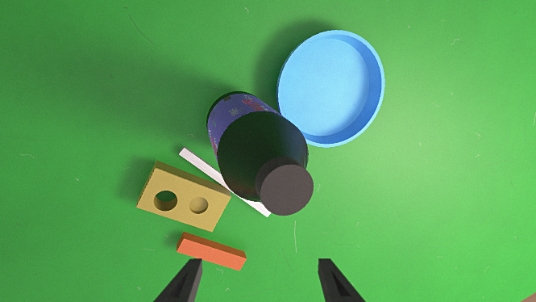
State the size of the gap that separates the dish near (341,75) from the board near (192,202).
~8.6 cm
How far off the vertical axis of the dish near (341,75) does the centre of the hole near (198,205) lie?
~16.9 cm
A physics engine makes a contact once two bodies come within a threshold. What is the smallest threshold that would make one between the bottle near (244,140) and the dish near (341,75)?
~0.8 cm
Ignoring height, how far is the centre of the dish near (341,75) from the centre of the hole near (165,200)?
~18.8 cm
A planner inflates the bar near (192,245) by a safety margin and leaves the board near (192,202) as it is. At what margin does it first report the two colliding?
~1.9 cm
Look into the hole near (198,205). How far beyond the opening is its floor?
~0.5 cm
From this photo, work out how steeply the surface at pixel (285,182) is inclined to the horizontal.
~0°
